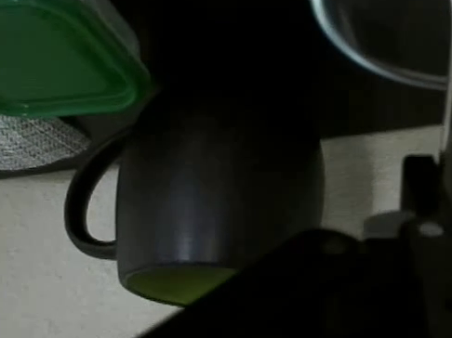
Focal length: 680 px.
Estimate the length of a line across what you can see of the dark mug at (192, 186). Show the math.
Real size ~ 13.5 cm
Edge pixels: (83, 252), (305, 119)
Apparent size = sqrt((305 - 83)**2 + (252 - 119)**2) = 259 px
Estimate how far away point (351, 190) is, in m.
0.410
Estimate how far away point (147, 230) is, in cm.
30.6
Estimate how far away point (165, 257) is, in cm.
29.6
